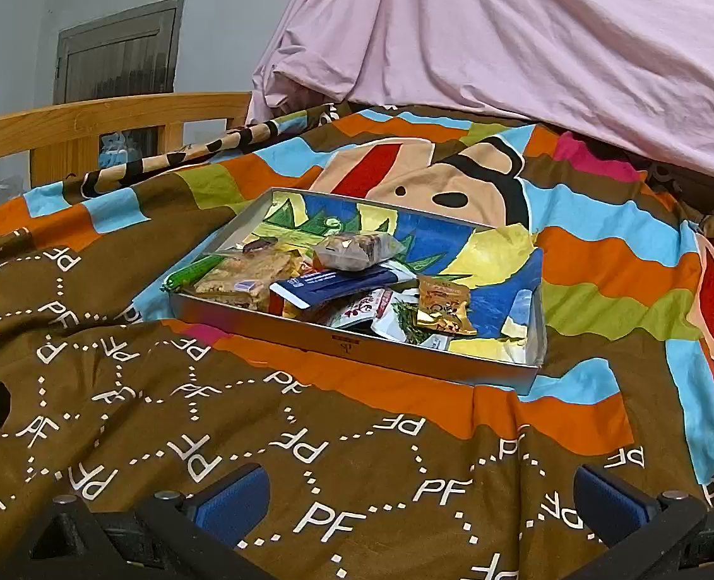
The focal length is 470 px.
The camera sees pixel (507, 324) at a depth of 442 millimeters.
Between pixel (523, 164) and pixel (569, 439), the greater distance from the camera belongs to pixel (523, 164).
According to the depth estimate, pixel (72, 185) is 541 millimeters from the camera.
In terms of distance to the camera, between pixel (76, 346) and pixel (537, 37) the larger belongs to pixel (537, 37).
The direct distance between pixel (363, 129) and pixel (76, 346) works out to 584 millimeters.
